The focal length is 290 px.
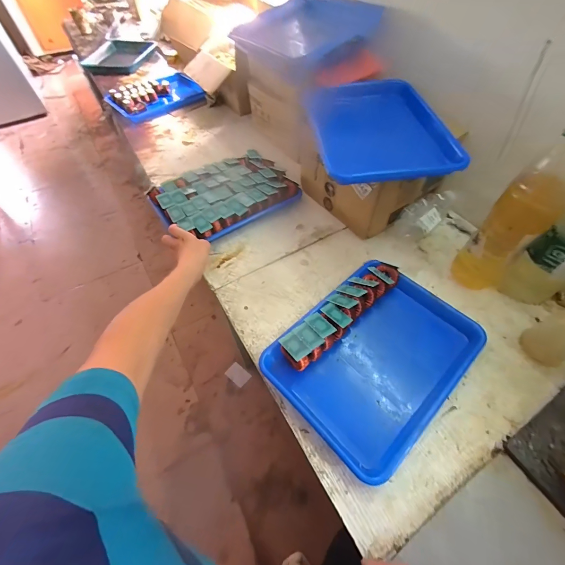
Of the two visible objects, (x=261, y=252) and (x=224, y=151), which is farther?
(x=224, y=151)

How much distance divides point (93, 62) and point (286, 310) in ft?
5.828

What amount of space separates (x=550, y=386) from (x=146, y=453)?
119.8 cm

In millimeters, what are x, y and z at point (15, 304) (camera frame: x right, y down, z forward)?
(-1376, 116, 1520)

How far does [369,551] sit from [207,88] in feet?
4.007

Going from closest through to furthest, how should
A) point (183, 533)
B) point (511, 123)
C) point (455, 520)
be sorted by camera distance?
1. point (455, 520)
2. point (511, 123)
3. point (183, 533)

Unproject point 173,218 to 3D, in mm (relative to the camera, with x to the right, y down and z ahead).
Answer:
(-246, -145, 664)

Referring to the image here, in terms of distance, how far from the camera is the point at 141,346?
381mm

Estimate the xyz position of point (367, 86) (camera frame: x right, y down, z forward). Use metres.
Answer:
(0.194, -0.446, 0.670)

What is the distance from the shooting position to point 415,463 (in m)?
0.423

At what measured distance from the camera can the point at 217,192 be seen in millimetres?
709

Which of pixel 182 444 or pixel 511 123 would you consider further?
pixel 182 444

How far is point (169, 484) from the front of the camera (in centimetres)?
102.3

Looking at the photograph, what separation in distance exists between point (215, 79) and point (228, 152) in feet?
0.891

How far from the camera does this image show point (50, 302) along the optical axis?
5.089 ft

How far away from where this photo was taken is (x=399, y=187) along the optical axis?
23.41 inches

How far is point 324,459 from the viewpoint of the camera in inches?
16.83

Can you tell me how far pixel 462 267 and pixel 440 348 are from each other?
6.72 inches

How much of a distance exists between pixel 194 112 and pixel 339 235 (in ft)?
2.669

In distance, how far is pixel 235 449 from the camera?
106.1 cm

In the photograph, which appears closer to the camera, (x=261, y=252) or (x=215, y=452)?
(x=261, y=252)

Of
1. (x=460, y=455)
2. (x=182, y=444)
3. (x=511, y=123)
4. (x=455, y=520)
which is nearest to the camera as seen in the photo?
(x=455, y=520)

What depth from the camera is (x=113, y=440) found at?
254mm
